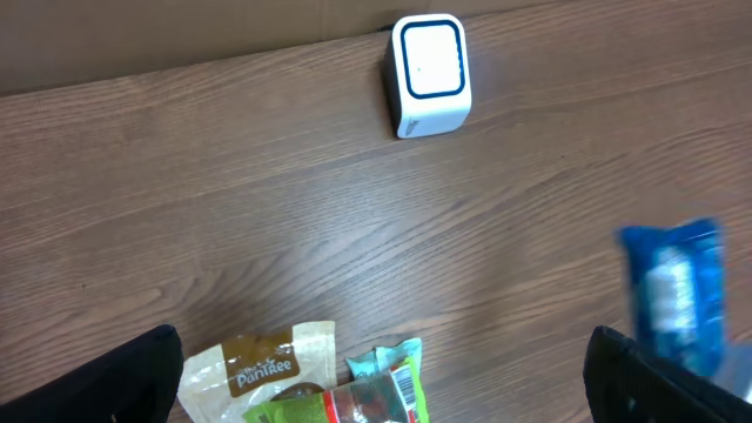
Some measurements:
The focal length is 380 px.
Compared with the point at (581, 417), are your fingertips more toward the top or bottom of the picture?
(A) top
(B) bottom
(A) top
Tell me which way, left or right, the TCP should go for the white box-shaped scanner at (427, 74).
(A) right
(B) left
(A) right
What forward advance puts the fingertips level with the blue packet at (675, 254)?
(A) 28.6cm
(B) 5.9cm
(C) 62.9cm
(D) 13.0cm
(D) 13.0cm
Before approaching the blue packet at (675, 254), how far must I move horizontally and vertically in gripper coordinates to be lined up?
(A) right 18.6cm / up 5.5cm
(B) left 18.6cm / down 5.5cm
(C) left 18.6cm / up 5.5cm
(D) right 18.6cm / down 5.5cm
(D) right 18.6cm / down 5.5cm
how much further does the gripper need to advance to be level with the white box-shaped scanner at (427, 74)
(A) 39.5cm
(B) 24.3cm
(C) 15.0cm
(A) 39.5cm
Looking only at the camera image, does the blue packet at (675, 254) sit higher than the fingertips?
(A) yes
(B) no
(A) yes
